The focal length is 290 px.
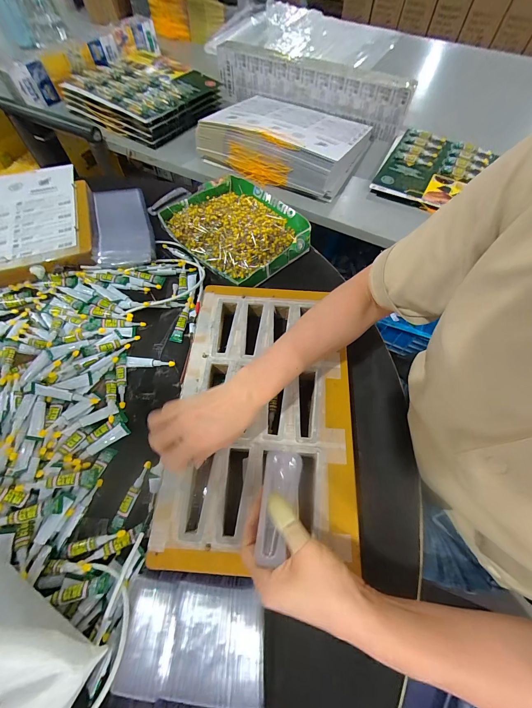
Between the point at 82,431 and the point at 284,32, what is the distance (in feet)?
5.61

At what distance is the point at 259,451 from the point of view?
13.92 inches

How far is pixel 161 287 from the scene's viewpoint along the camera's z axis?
510 mm

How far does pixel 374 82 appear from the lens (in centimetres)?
73.5

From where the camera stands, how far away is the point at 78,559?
319mm

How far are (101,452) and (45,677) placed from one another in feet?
0.66

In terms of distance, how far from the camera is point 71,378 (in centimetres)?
39.9

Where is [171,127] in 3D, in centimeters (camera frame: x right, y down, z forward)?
(-23.2, -56.0, 70.7)

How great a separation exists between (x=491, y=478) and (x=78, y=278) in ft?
2.06

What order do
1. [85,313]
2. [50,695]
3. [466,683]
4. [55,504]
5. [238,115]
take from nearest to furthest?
[466,683]
[50,695]
[55,504]
[85,313]
[238,115]

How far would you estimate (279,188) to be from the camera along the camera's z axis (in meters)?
0.67

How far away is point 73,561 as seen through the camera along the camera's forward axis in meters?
0.32

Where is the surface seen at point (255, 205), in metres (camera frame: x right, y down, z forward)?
(-0.023, -0.310, 0.598)

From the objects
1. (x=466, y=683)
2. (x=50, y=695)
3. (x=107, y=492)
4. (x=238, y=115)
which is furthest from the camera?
(x=238, y=115)

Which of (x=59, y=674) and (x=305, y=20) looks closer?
(x=59, y=674)

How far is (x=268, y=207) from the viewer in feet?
1.99

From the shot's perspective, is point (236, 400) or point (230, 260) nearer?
point (236, 400)

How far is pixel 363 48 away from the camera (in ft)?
4.04

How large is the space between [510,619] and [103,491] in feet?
1.40

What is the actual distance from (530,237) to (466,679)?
0.30 meters

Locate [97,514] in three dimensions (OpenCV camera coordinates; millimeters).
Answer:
(-206, 196, 349)

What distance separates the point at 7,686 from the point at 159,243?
0.59 meters

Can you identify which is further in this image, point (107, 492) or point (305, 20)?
point (305, 20)
